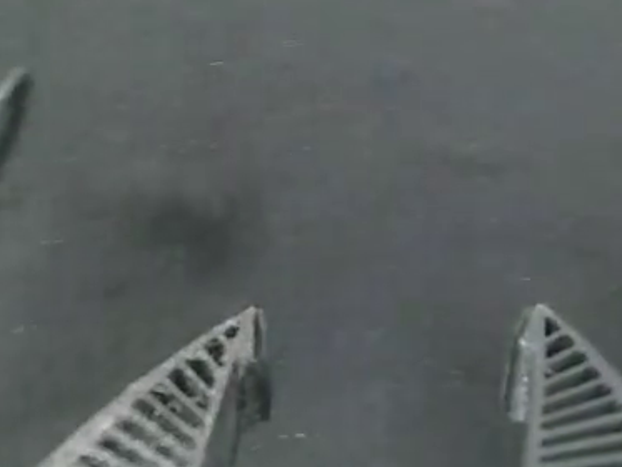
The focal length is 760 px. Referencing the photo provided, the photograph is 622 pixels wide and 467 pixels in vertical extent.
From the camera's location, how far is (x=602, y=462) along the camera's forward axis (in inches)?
3.81

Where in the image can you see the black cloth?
(477, 49)

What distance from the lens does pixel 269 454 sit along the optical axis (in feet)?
0.640

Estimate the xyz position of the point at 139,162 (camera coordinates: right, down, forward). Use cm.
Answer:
(-5.4, -2.2, 24.2)

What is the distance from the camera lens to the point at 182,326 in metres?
0.214

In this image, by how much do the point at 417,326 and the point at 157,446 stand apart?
0.118 meters

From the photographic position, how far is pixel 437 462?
0.192m

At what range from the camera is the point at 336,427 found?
0.197m

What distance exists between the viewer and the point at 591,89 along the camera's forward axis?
247 mm

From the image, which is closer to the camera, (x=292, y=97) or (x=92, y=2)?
(x=292, y=97)

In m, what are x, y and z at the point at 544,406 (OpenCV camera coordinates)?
(0.034, 0.025, 0.108)

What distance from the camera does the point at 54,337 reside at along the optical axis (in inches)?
8.45

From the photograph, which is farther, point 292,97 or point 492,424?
point 292,97

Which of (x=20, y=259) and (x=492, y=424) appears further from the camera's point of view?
(x=20, y=259)

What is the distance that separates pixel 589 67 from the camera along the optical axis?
252 mm

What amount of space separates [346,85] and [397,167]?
0.120 ft

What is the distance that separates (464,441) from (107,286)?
109 millimetres

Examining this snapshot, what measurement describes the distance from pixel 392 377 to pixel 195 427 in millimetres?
104
